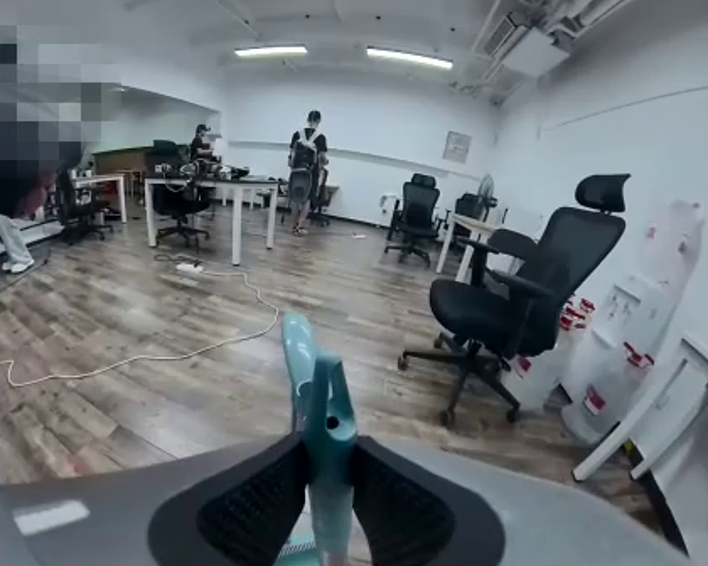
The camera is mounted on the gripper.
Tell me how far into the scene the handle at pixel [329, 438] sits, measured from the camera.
0.09 meters
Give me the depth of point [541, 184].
2.56 meters
